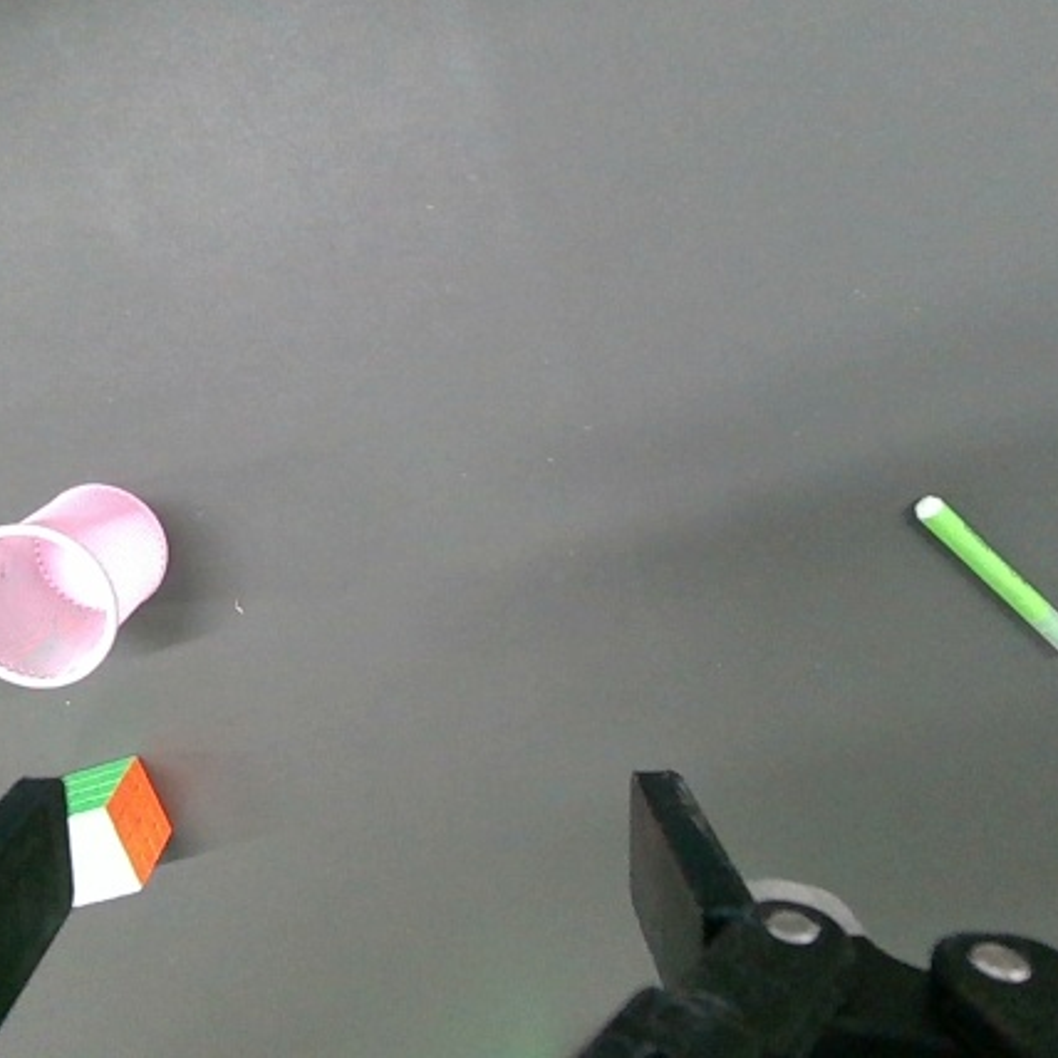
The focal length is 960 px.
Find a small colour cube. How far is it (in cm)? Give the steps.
Location: (112, 804)
Endpoints: (114, 762), (123, 896)
Size in the image = sqrt((123 - 114)^2 + (896 - 762)^2) = 134 px
Real size ≈ 7.8 cm
Distance from the camera = focal length * real size / size in the image = 960 * 7.8 / 134 = 55.9 cm
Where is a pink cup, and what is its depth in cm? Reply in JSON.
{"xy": [40, 593], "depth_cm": 54.9}
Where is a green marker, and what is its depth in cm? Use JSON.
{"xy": [932, 511], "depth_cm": 53.0}
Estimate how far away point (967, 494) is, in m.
0.536
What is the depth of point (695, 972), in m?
0.103
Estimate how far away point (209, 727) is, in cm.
60.6
